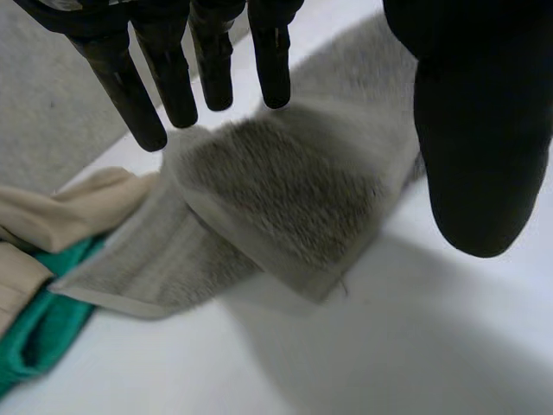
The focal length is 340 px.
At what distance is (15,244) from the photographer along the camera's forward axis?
26.1 cm

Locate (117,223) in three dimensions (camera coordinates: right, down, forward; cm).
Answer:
(-14.2, 1.2, 30.0)

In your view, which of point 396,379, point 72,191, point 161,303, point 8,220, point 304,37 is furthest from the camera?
point 304,37

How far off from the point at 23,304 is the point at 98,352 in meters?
0.07

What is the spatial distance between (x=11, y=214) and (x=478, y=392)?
31.9 cm

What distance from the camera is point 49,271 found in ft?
0.79

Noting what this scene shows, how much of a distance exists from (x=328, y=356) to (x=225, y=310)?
6.3cm

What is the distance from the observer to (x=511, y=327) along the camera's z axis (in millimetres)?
121

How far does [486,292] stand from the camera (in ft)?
0.43

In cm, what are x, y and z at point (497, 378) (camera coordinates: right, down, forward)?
(7.5, 5.7, 11.4)

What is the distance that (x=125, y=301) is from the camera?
0.691 feet

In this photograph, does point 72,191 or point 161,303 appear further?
point 72,191

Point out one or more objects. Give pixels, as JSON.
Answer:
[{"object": "towel", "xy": [285, 189]}]

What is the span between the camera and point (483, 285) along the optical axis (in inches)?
5.26

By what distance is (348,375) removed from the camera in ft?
0.42

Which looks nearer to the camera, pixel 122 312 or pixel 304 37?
pixel 122 312

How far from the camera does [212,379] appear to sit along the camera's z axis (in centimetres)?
15.2

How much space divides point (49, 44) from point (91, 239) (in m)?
0.39
